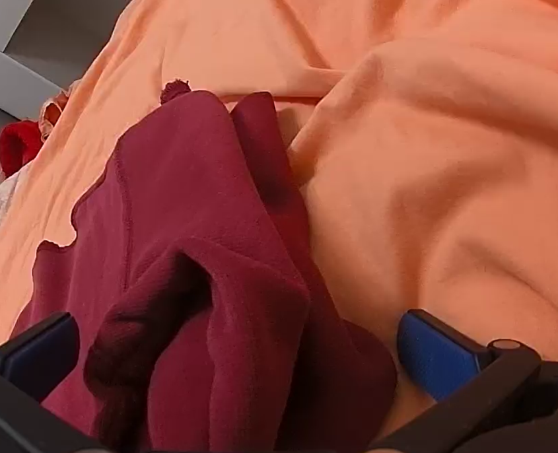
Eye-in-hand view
What's the range from the camera to point (322,143)? (in centimeters) Just the number.
20.3

If I'm looking through this camera, how far away is point (188,43)? (in centimeters) Just the number.
38.2

Distance, point (322,143) to point (13,188)? (in centimeters) Just the number.
111.6

